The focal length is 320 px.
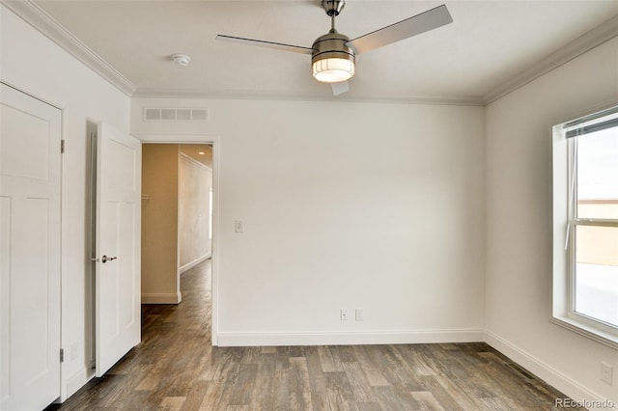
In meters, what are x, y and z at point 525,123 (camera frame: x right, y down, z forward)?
(1.87, -0.70, 2.75)

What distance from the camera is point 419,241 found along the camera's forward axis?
3.29 m

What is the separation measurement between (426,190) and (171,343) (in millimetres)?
3029

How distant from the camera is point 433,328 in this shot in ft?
10.8

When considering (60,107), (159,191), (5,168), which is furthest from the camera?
(159,191)

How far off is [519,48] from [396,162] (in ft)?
4.46

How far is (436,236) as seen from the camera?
10.8 ft

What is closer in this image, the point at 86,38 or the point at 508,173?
the point at 86,38

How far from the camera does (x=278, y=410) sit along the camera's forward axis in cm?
214

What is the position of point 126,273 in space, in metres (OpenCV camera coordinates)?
(-1.66, 0.62, 2.89)

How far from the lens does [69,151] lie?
2287mm

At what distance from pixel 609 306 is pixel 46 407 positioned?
3826mm

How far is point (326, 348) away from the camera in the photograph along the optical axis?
123 inches

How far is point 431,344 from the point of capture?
3.22 m

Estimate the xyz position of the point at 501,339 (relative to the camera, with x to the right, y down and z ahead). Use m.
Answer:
(1.84, 1.28, 3.04)

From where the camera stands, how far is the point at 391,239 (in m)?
3.28

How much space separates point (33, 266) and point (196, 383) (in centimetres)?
140

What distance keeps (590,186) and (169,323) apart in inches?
167

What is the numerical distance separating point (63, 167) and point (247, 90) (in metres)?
1.67

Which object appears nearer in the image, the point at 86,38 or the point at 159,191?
the point at 86,38

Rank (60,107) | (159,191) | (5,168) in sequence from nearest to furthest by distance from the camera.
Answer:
(5,168), (60,107), (159,191)

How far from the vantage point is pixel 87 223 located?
251 centimetres
